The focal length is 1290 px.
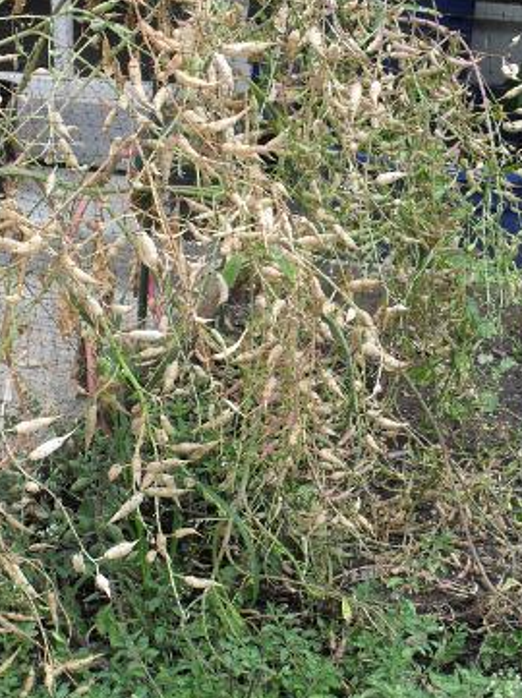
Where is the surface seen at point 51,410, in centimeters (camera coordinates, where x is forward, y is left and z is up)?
(243, 40, -12)

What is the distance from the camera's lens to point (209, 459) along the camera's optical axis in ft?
7.93

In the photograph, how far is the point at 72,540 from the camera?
2400mm

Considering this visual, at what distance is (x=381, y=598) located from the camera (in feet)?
7.67

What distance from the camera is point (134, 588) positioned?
224 cm

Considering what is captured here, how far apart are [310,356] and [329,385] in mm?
57

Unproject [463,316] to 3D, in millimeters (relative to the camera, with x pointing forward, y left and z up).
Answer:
(2541, -395, 64)

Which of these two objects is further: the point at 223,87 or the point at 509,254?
the point at 509,254

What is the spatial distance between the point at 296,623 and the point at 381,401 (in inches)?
23.2

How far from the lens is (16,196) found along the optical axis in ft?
7.09

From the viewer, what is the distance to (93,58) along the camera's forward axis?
4116mm

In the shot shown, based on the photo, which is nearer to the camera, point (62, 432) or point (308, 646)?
point (308, 646)

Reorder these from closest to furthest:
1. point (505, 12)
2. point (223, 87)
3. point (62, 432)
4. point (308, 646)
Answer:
1. point (223, 87)
2. point (308, 646)
3. point (62, 432)
4. point (505, 12)

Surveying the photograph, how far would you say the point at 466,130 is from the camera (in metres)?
2.42

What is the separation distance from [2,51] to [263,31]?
9.34ft

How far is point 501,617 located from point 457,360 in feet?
1.72

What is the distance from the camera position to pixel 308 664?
82.4 inches

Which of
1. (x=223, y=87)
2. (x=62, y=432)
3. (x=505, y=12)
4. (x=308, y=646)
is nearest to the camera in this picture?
(x=223, y=87)

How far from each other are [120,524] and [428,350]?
71cm

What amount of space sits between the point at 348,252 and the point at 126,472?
22.0 inches

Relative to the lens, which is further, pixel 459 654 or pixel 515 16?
pixel 515 16

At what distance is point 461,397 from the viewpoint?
2722 millimetres

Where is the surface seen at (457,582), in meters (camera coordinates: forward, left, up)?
(2.41, -0.36, -0.44)
